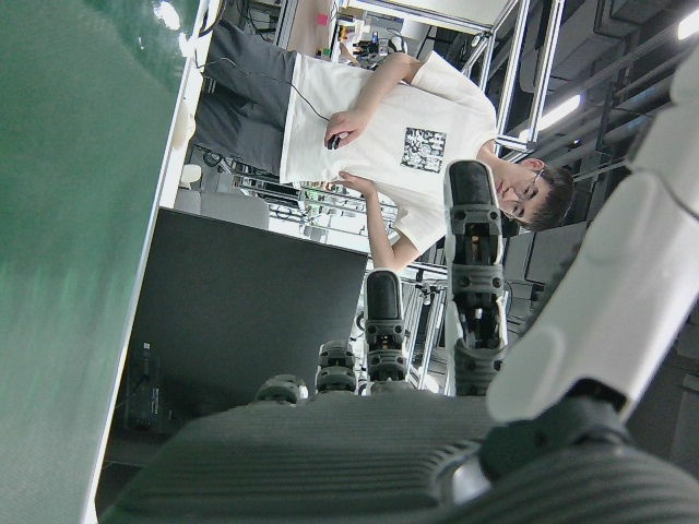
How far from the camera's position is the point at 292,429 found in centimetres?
9.3

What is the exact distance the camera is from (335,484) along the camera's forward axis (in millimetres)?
79

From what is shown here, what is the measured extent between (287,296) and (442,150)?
41.41 inches

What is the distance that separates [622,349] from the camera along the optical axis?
7.5cm

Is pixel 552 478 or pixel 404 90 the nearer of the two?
pixel 552 478

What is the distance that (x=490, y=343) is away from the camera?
0.564ft

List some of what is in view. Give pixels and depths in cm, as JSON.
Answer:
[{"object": "person", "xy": [382, 120], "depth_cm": 147.9}]

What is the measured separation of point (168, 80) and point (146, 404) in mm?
544

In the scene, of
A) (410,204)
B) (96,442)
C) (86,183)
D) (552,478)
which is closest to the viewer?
(552,478)

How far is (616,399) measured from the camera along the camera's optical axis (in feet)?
0.25

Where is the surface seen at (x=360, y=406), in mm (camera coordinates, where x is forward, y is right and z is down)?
(104, 2, 29)

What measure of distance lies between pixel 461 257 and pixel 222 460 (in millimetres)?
114

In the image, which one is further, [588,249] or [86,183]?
[86,183]

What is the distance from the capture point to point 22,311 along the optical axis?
14.7 cm

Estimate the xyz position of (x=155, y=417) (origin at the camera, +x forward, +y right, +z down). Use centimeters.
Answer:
(67.1, -25.9, 20.1)

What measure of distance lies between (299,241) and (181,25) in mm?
355

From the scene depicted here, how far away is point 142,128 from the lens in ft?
0.69

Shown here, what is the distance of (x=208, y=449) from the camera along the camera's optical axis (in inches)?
3.42
